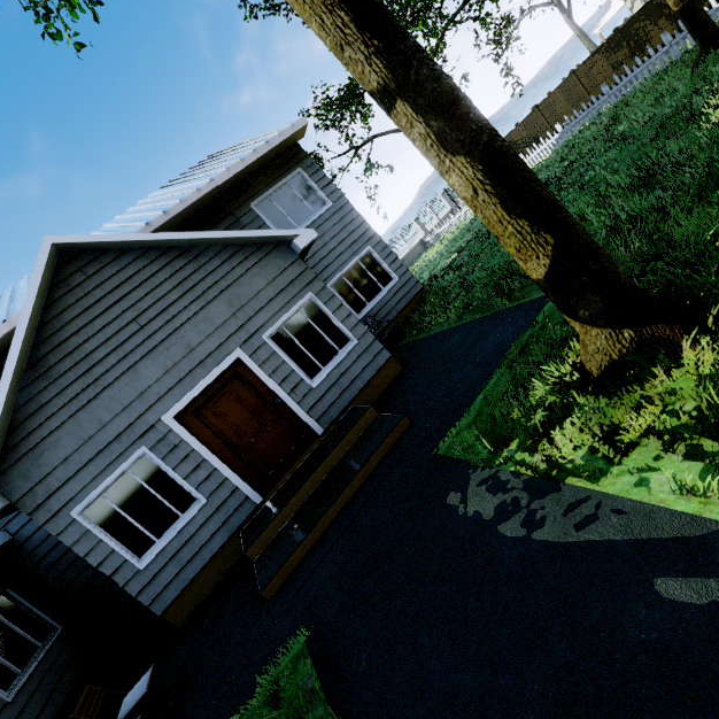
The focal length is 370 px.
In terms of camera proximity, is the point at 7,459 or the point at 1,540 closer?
the point at 7,459

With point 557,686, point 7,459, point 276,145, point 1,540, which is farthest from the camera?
point 276,145

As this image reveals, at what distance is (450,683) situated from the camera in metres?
2.24

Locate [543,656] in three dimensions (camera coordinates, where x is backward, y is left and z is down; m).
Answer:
(-2.01, -1.01, 1.63)

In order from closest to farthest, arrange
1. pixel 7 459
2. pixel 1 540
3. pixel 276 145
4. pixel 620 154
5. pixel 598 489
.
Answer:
1. pixel 598 489
2. pixel 7 459
3. pixel 1 540
4. pixel 620 154
5. pixel 276 145

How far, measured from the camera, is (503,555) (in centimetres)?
266

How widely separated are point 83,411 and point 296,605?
4501 mm

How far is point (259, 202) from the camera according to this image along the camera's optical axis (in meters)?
10.3

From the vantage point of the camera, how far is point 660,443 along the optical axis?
247 centimetres

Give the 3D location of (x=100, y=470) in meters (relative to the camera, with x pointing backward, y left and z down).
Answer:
(-5.77, 4.07, 1.74)

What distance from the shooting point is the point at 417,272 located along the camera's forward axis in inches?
745

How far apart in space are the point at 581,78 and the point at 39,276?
101 feet

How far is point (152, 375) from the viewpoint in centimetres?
619

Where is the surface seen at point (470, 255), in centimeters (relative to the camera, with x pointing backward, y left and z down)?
(-1206, -363, -341)

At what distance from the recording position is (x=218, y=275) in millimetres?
6779

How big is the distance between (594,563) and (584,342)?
189 centimetres

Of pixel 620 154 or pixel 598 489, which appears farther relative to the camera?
pixel 620 154

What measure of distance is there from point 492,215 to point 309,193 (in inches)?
358

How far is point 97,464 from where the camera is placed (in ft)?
18.9

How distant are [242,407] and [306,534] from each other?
2737 millimetres

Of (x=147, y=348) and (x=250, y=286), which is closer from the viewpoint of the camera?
(x=147, y=348)

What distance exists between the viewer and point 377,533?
3980 mm

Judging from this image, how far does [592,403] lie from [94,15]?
833 centimetres
